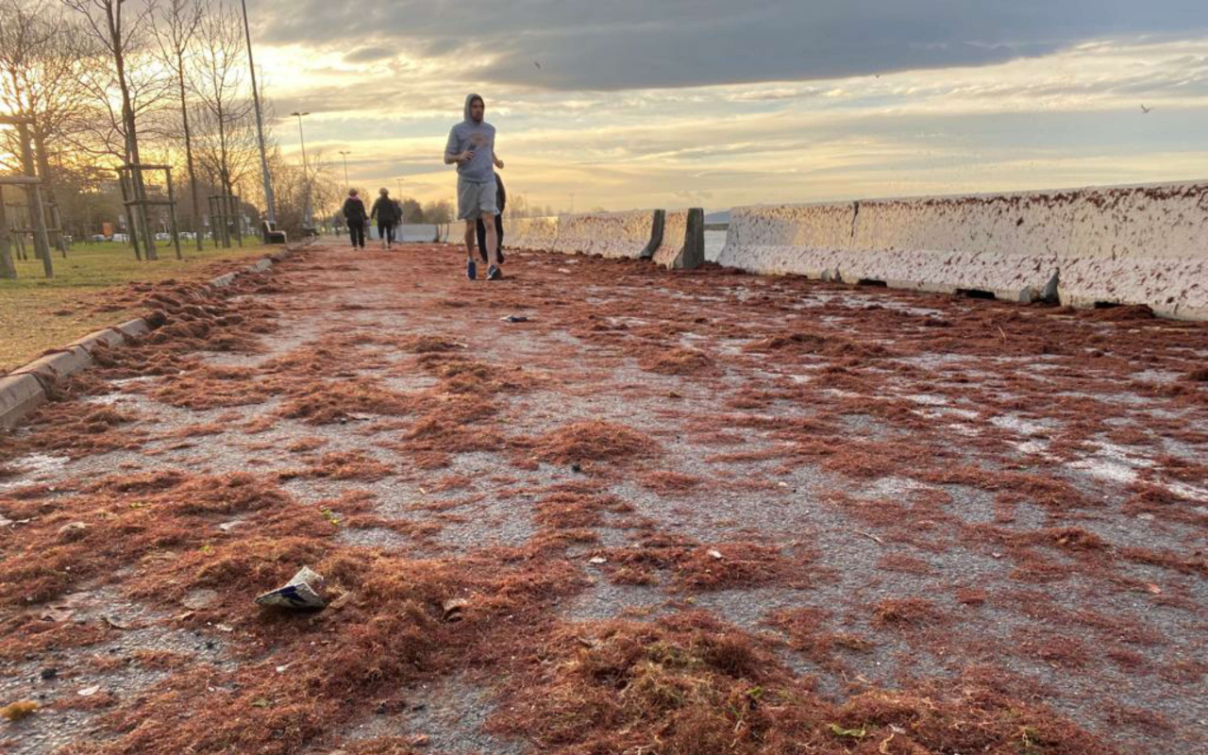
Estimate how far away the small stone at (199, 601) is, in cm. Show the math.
Edge pixels: (181, 603), (218, 595)
Actual size ~ 10.6 cm
Size in the image = sqrt((218 - 181)**2 + (603 - 595)**2) = 38 px
Focal length ~ 810 px
Depth = focal length * actual size / size in the image = 810 * 10.6 / 38 = 225.9 cm
